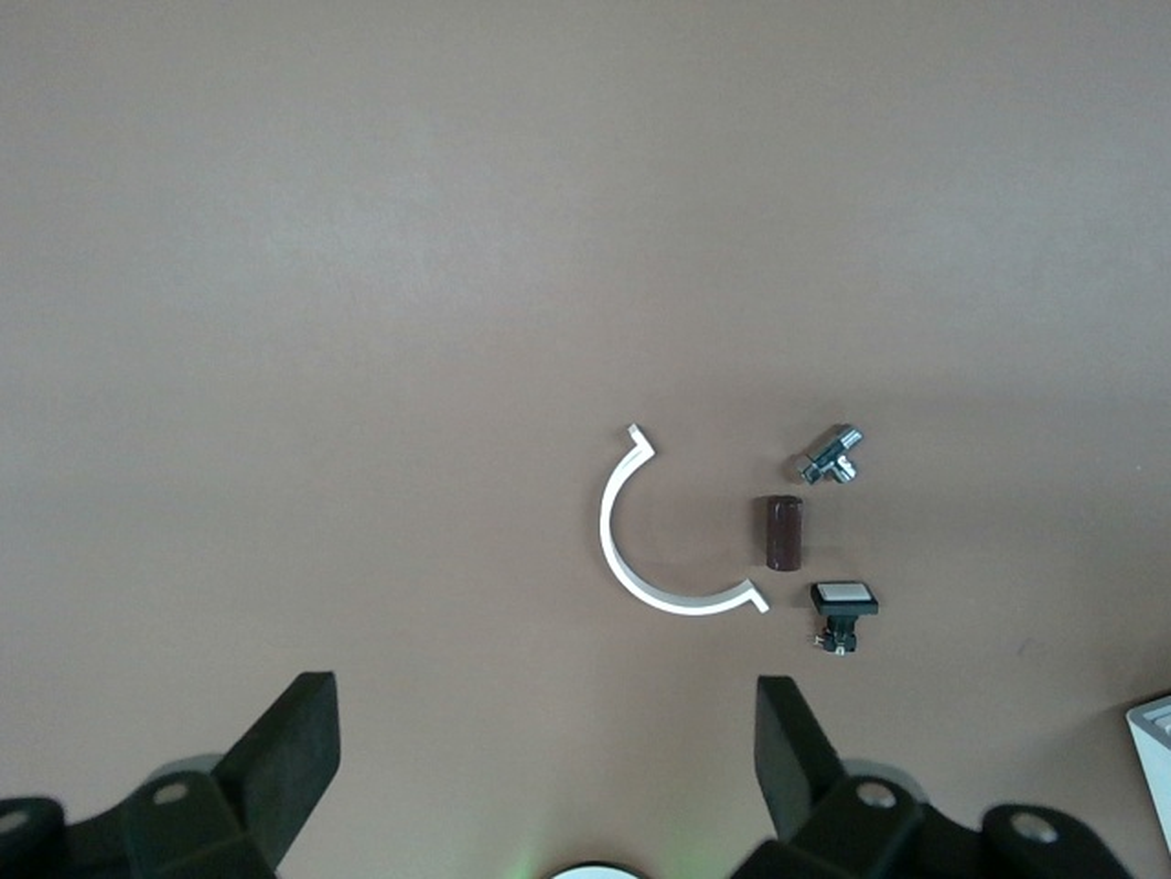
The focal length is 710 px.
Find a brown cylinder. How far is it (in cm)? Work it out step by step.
Pixel: (782, 535)
Edge pixels: (784, 497), (784, 570)
Apparent size = 570 − 497 = 73 px
True size ≈ 6.4 cm
Distance from the camera = focal length × true size ÷ apparent size = 710 × 6.4 ÷ 73 = 62.2 cm
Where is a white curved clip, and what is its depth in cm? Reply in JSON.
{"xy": [741, 594], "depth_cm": 61.9}
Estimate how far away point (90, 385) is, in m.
0.623
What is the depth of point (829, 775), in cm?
11.4
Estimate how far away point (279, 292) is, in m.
0.602
